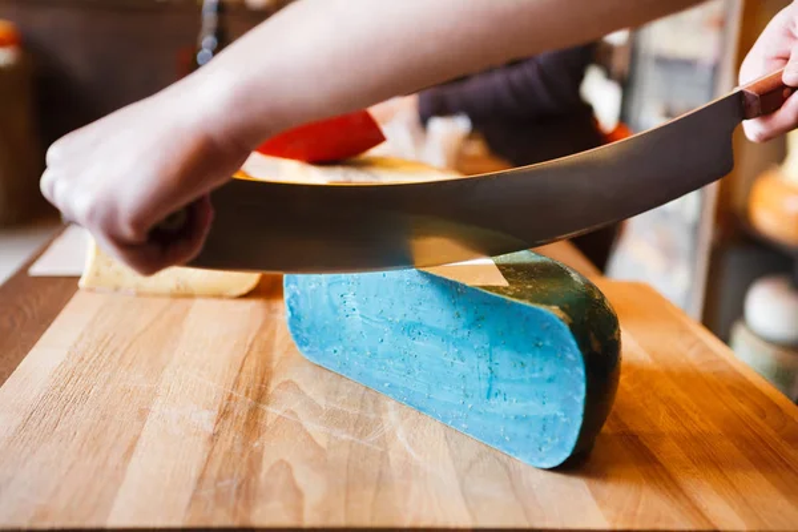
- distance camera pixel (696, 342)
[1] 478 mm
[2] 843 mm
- [2]
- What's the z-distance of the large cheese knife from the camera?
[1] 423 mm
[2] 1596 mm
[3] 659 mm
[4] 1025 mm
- [3]
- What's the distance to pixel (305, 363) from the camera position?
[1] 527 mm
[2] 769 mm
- [2]
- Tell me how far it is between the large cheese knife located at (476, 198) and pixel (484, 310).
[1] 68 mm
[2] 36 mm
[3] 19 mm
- [1]
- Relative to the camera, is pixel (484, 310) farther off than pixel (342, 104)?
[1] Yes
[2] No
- [1]
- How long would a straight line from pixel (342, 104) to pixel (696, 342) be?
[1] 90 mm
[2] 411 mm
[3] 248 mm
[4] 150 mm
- [2]
